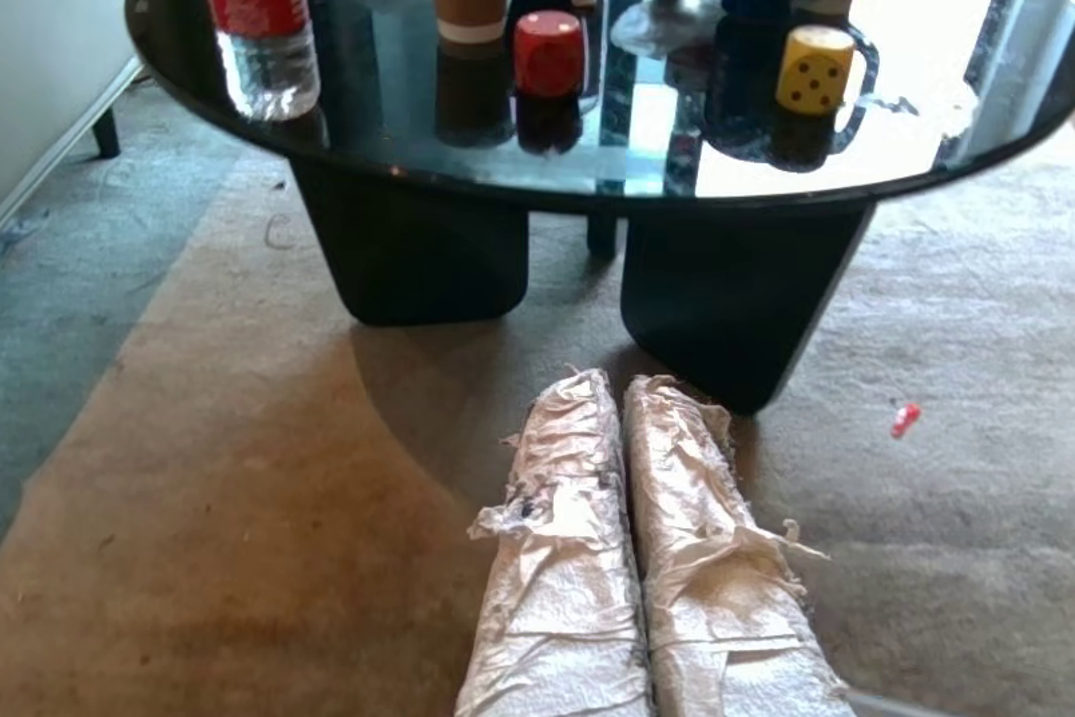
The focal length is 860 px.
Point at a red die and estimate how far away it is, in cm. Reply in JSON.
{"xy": [548, 30], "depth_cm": 64.3}
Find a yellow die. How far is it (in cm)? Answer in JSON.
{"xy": [816, 46], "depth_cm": 63.2}
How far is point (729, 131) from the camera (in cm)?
64.8
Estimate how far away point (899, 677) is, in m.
0.811
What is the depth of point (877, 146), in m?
0.637
